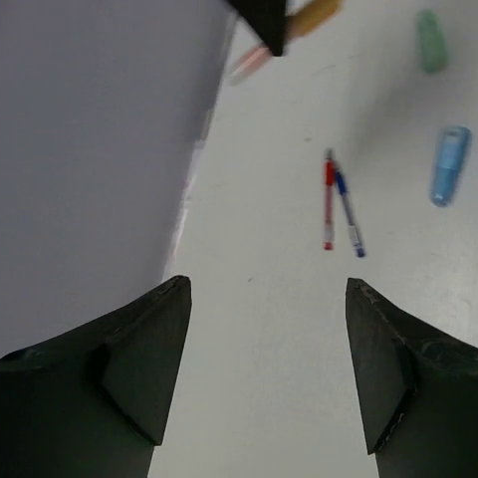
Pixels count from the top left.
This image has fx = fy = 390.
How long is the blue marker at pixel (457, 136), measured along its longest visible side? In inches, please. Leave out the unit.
3.3
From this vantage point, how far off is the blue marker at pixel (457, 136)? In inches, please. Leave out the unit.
15.7
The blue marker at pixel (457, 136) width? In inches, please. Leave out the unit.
1.0
